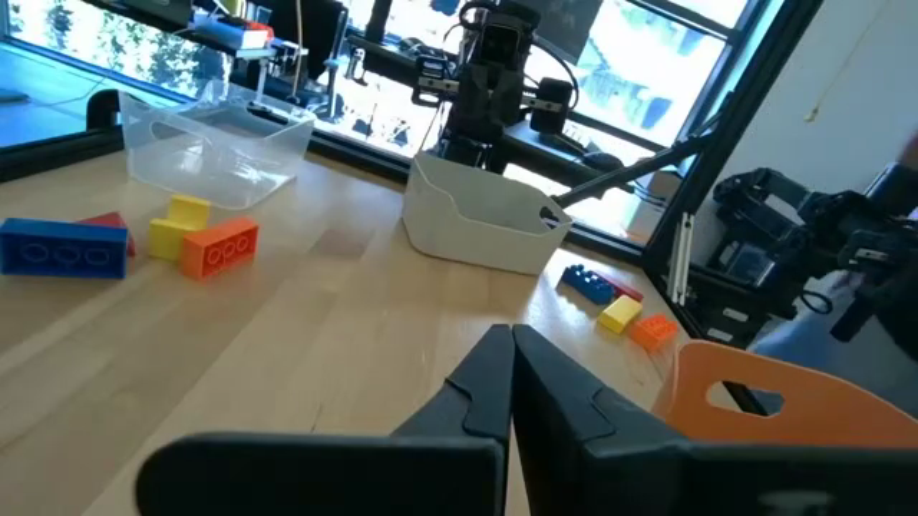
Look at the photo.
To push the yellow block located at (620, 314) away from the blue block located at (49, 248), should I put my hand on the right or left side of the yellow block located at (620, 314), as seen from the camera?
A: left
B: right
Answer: A
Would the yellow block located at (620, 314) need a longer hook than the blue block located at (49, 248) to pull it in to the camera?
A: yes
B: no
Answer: A
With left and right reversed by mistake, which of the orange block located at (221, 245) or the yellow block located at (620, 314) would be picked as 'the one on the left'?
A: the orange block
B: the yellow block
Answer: B
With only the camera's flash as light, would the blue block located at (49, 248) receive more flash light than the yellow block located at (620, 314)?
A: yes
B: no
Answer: A
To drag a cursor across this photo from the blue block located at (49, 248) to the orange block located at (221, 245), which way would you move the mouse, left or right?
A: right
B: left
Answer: A
